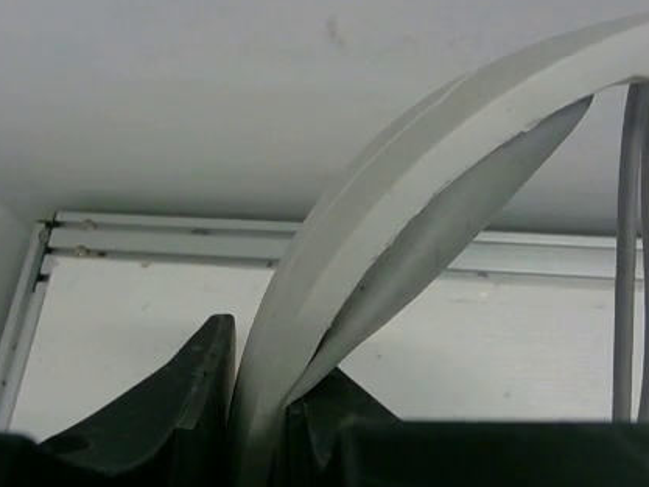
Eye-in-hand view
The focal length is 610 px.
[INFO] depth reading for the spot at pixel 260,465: 0.094 m
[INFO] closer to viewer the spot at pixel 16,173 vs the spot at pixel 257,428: The spot at pixel 257,428
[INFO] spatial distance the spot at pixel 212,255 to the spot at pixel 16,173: 0.211 m
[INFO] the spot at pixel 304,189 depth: 0.572 m
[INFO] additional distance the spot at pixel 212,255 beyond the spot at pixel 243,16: 0.175 m
